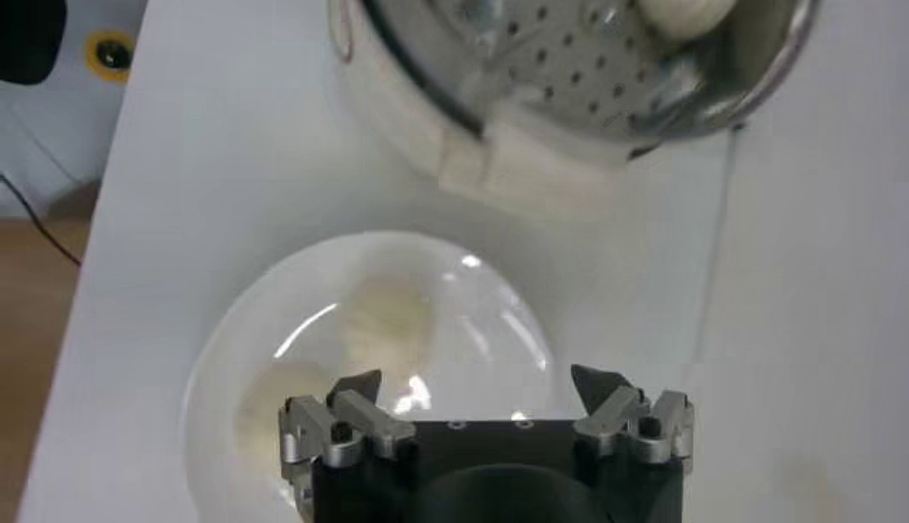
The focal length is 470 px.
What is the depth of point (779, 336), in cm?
45.6
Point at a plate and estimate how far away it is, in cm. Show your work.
Location: (374, 293)
Edges: (183, 437), (512, 290)
Apparent size = sqrt((512 - 183)^2 + (437 - 290)^2) = 360 px
True size ≈ 28.7 cm
Depth = focal length * true size / apparent size = 470 * 28.7 / 360 = 37.5 cm
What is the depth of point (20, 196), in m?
0.754
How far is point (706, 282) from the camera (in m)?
0.527
